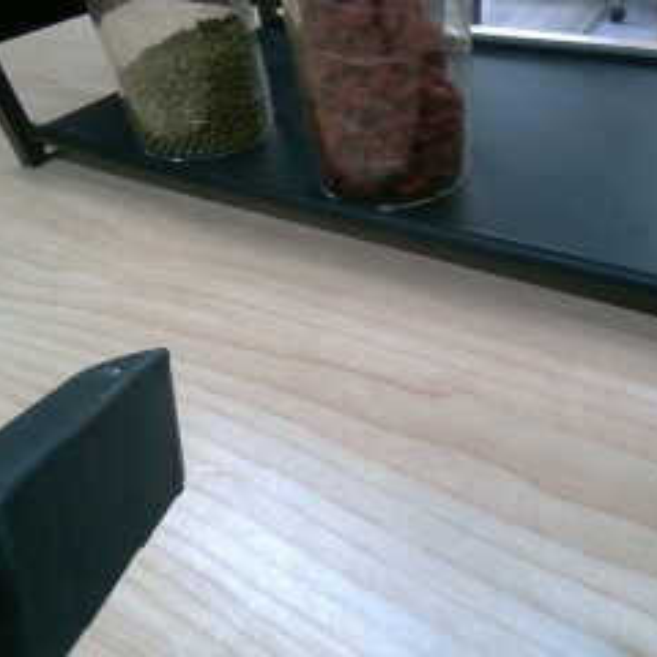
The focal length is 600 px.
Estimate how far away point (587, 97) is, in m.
0.292
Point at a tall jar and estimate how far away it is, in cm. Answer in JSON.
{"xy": [182, 53], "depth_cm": 23.7}
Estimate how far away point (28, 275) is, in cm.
22.6
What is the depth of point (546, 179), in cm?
23.7
